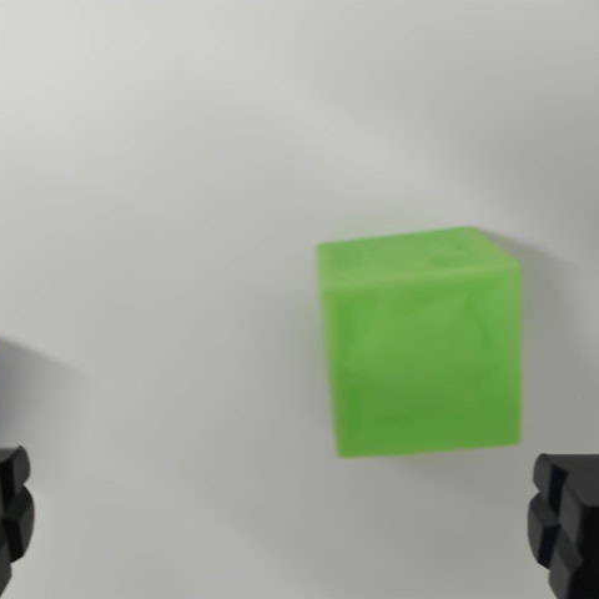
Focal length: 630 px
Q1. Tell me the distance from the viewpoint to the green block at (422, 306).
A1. About 0.174 m.

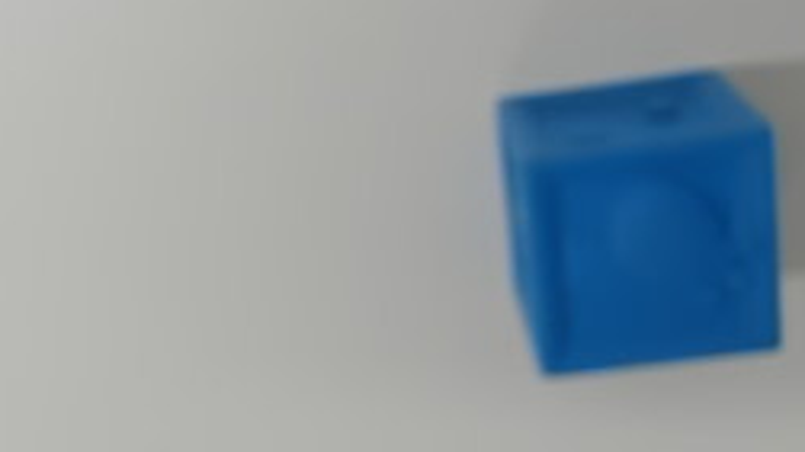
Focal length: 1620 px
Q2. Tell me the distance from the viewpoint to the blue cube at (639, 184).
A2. About 0.357 m.

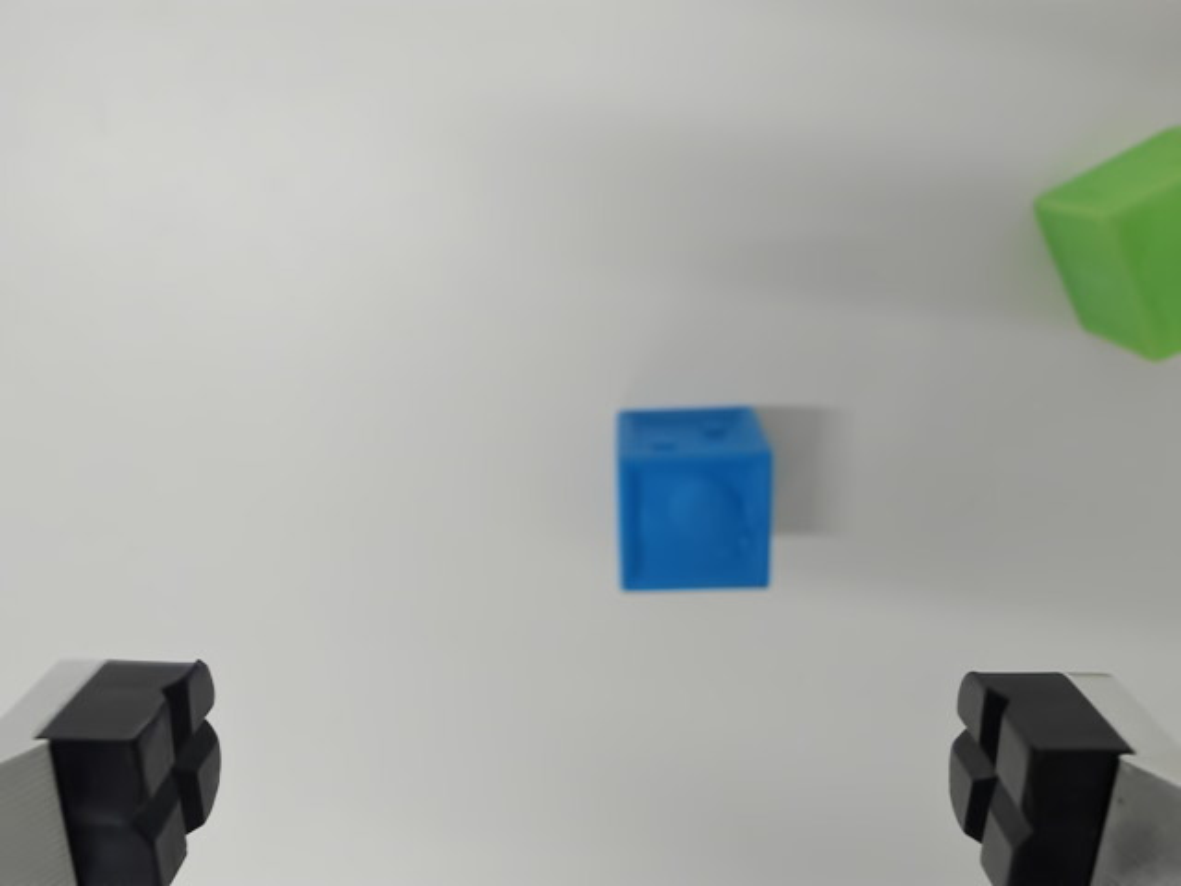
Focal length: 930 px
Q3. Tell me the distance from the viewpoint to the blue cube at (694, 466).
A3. About 0.324 m.

